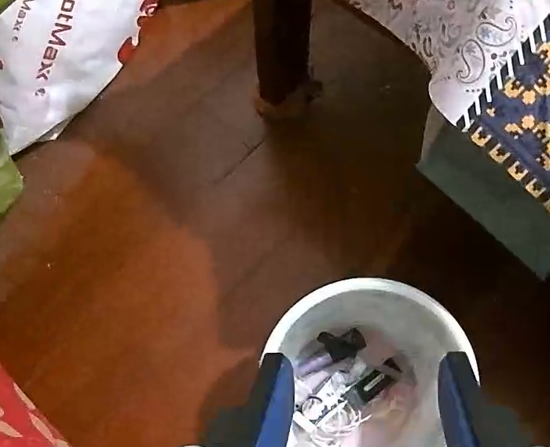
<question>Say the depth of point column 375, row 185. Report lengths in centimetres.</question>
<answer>64.4</answer>
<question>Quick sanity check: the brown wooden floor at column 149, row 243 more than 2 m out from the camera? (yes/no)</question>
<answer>No</answer>
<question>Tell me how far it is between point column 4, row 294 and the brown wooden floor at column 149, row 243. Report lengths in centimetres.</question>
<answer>23.8</answer>
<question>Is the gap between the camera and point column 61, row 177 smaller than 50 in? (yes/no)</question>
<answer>Yes</answer>
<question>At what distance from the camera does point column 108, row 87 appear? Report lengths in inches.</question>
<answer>28.6</answer>
